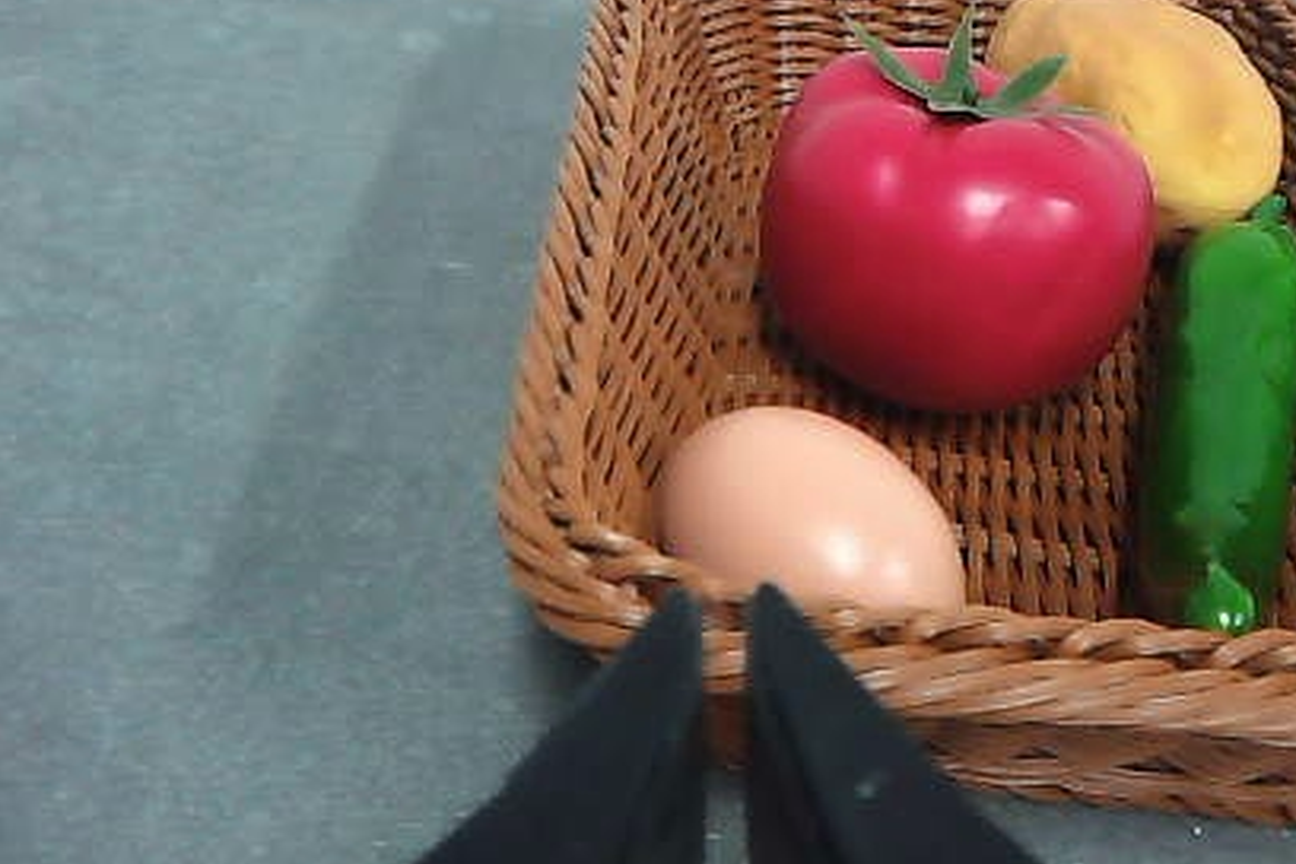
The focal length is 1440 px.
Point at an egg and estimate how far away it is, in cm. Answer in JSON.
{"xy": [808, 509], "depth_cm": 23.9}
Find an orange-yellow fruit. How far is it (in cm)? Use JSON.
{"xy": [1148, 93], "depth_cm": 35.6}
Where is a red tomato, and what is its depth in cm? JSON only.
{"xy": [957, 239], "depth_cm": 28.4}
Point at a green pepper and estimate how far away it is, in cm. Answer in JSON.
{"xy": [1224, 411], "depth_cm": 29.2}
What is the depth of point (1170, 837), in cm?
24.9
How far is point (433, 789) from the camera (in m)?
0.24
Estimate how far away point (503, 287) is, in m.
0.36
